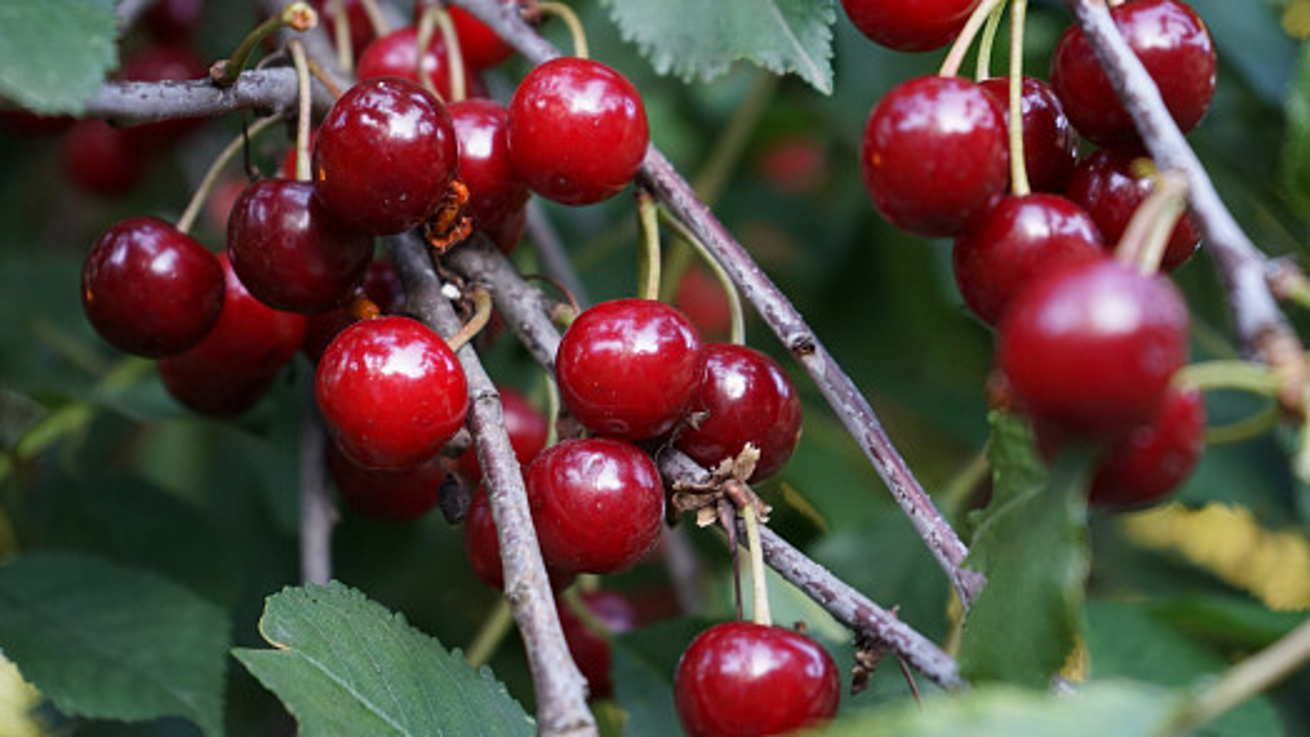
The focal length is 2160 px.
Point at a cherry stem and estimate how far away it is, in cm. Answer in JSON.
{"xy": [303, 111], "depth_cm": 31.3}
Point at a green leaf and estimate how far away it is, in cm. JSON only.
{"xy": [1028, 563], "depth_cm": 24.5}
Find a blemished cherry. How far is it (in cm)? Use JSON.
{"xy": [1093, 348], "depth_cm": 21.6}
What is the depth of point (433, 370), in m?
0.286
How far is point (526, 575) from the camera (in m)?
0.255
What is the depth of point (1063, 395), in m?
0.218
